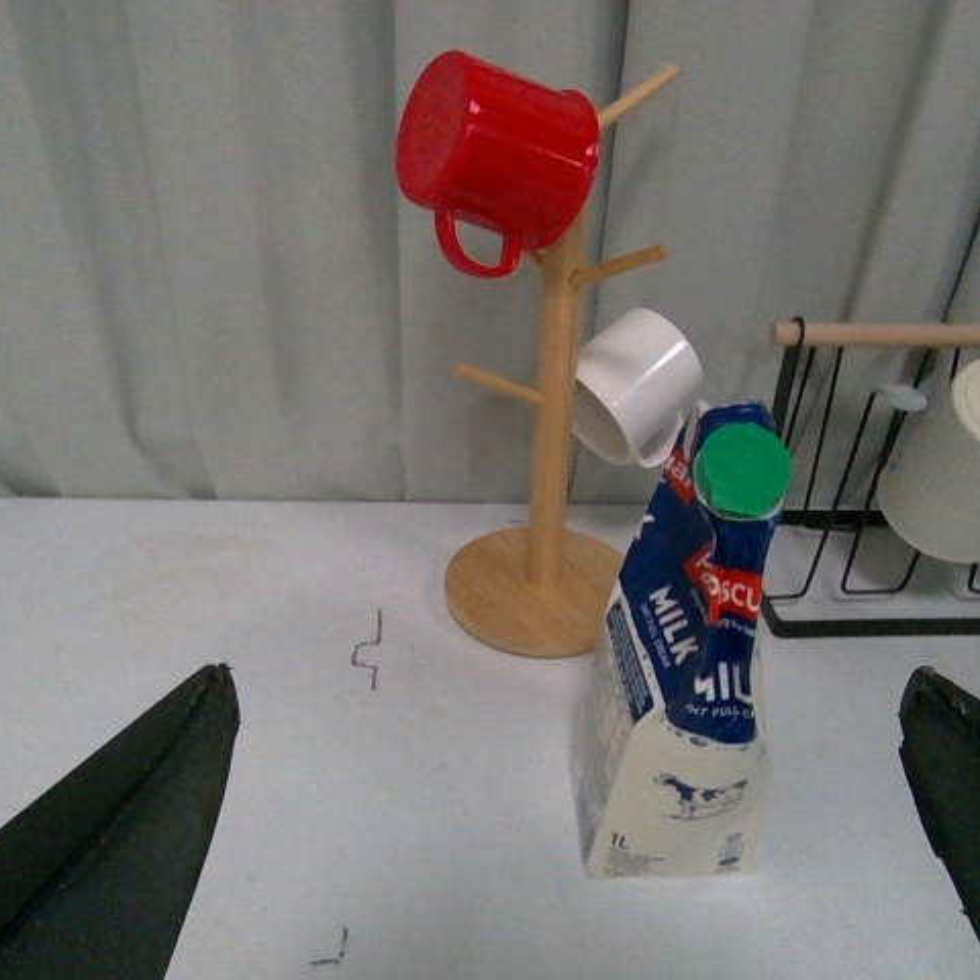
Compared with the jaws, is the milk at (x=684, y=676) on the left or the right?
Right.
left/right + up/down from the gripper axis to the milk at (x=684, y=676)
6.5cm to the right / 13.1cm down.
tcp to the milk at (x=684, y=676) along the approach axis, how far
14.4cm.
